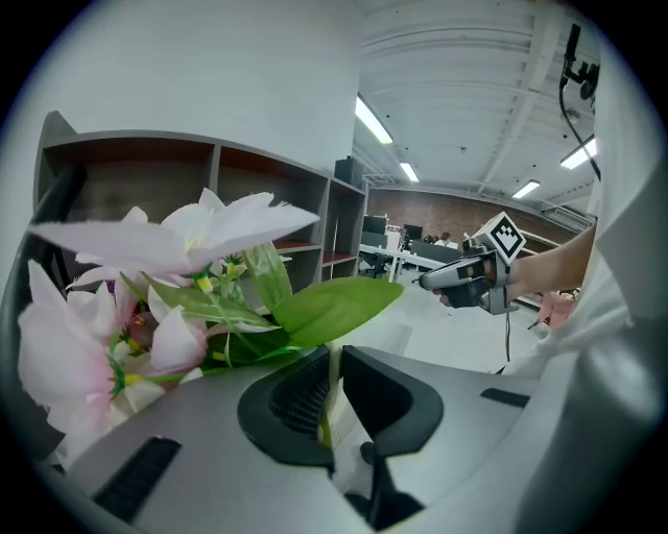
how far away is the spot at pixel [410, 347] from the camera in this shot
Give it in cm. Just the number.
147.4
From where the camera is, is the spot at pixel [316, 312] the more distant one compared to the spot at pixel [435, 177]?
No.
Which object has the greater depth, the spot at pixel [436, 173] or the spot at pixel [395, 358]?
spot at pixel [436, 173]
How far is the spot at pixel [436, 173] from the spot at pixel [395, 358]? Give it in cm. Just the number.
502.1
